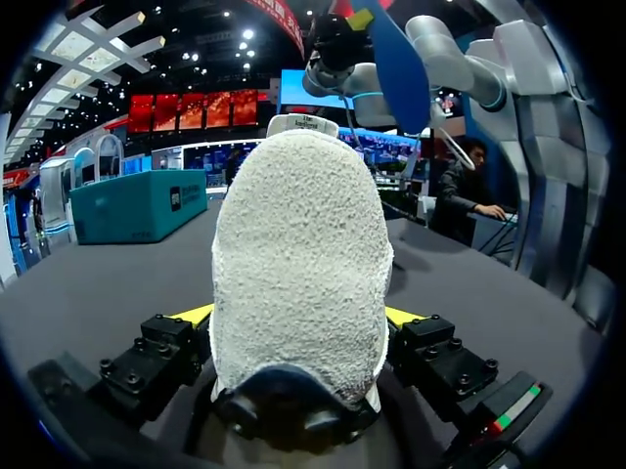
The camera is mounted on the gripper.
- point 130,198 depth from viewpoint: 287 millimetres.
- point 171,234 to point 482,197 dist: 1668 millimetres.
- depth reading for point 482,197: 1034 millimetres.
- true distance point 447,335 to point 202,189: 699 millimetres.
- point 202,189 range from camera: 607 millimetres.
- depth margin point 171,234 over point 392,65: 194 millimetres.
- point 447,335 z distance from camera: 60 millimetres.
